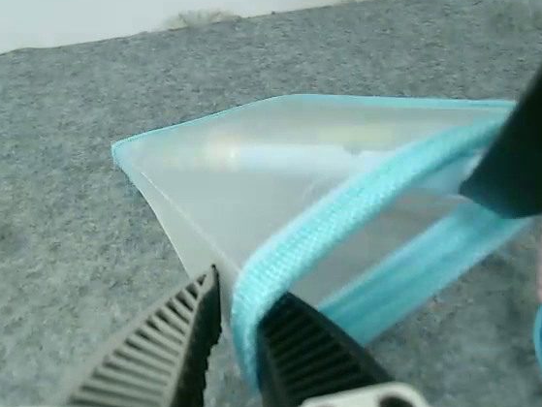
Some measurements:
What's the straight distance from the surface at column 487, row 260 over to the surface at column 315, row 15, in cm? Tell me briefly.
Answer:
Approximately 29 cm.
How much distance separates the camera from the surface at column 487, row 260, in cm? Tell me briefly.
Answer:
23 cm from the camera.
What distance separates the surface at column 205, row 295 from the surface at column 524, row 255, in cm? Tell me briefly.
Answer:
Best guess: 19 cm.
